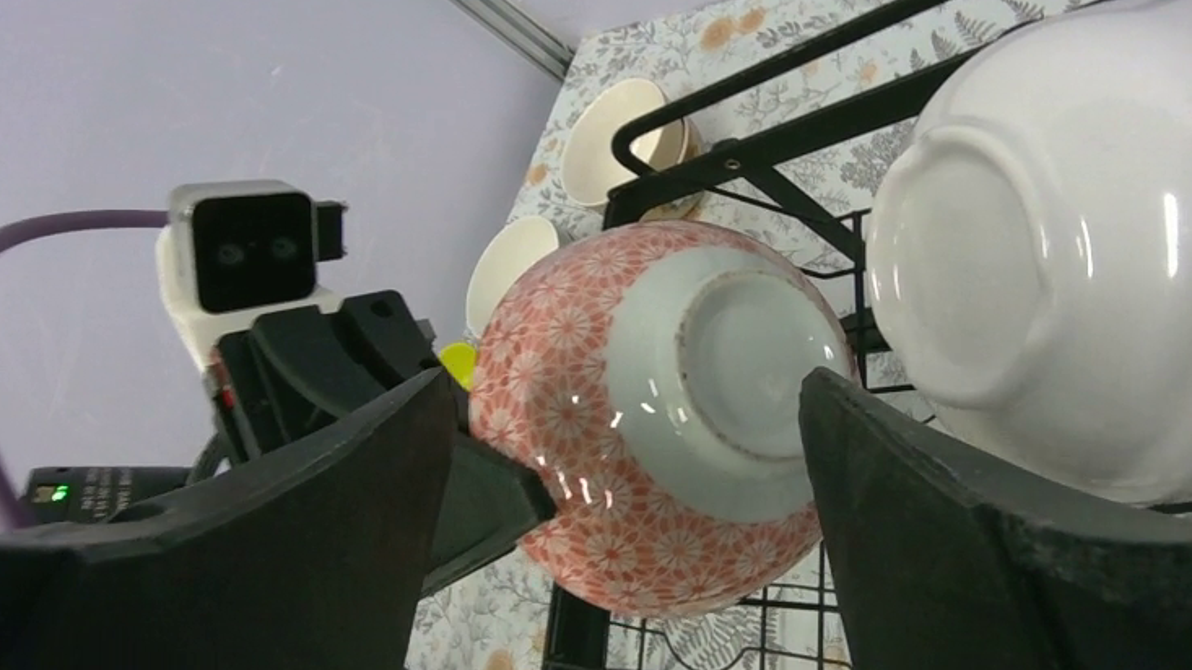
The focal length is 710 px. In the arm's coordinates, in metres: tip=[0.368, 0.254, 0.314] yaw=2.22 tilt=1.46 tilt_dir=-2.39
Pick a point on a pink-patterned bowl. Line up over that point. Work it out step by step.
Pink-patterned bowl: pixel (667, 412)
Where the gripper would land: (655, 395)
Offset right in the picture ≈ 0.000 m
Offset up in the picture ≈ -0.003 m
Picture right, in the arm's axes = (cos(yaw), sin(yaw)) = (cos(2.22), sin(2.22)) = (-0.605, 0.797)
Picture up, in the arm's axes = (-sin(yaw), cos(yaw)) = (-0.797, -0.605)
Move = offset right · picture right + offset up · picture up = 0.000 · (-0.605, 0.797) + (-0.003) · (-0.797, -0.605) = (0.002, 0.002) m
Target = tip + move = (0.368, 0.254) + (0.002, 0.002) = (0.370, 0.256) m
Length of the move = √(0.002² + 0.002²) = 0.003 m
Lined up to begin with (within 0.02 m)? 0.003 < 0.02, so yes
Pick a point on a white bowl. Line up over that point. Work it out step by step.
White bowl: pixel (1096, 239)
Where the gripper would land: (655, 395)
Offset right in the picture ≈ 0.086 m
Offset up in the picture ≈ 0.006 m
Picture right, in the arm's axes = (cos(yaw), sin(yaw)) = (cos(2.22), sin(2.22)) = (-0.605, 0.797)
Picture up, in the arm's axes = (-sin(yaw), cos(yaw)) = (-0.797, -0.605)
Move = offset right · picture right + offset up · picture up = 0.086 · (-0.605, 0.797) + 0.006 · (-0.797, -0.605) = (-0.057, 0.065) m
Target = tip + move = (0.368, 0.254) + (-0.057, 0.065) = (0.311, 0.319) m
Length of the move = √((-0.057)² + 0.065²) = 0.086 m
Lined up to begin with (within 0.02 m)? 0.086 ≥ 0.02, so no
